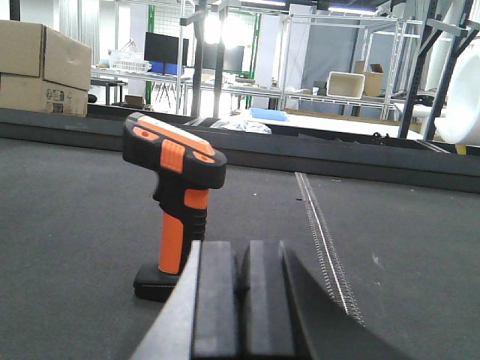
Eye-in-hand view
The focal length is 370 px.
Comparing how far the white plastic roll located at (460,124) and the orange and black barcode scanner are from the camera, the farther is the white plastic roll.
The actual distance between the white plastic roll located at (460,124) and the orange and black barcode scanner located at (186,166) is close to 1301 millimetres.
